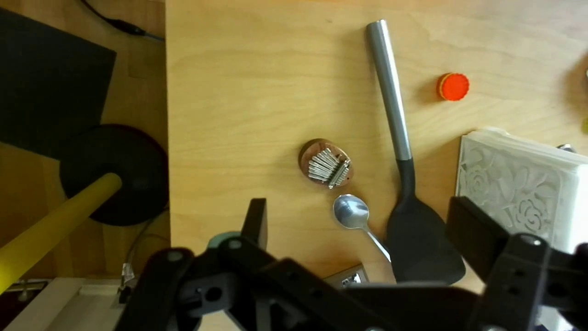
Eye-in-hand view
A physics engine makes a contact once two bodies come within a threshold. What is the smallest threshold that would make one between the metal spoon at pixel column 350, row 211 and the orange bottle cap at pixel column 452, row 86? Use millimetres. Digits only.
155
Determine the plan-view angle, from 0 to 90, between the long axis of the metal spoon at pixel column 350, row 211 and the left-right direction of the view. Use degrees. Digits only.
49
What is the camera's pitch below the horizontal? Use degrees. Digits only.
72
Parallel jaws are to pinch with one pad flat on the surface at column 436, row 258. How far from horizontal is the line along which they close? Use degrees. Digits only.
87
